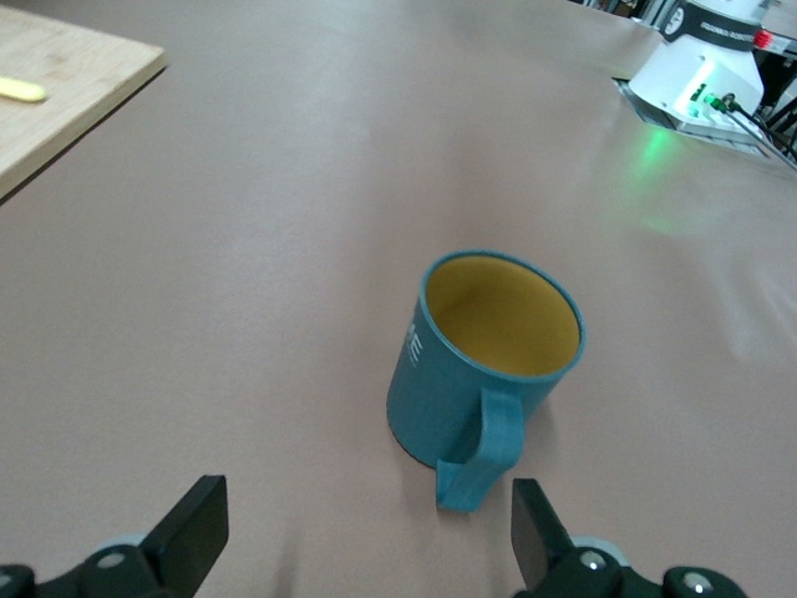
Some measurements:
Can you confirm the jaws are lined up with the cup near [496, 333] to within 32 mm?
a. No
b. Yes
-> a. No
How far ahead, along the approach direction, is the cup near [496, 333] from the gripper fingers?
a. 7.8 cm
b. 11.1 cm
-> b. 11.1 cm
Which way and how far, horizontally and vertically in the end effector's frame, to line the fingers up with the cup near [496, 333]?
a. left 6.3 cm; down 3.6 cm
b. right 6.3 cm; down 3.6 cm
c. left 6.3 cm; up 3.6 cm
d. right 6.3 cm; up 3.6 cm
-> d. right 6.3 cm; up 3.6 cm
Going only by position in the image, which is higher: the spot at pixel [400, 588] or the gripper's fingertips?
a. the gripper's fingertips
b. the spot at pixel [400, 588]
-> a. the gripper's fingertips
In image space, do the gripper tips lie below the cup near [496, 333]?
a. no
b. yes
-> b. yes
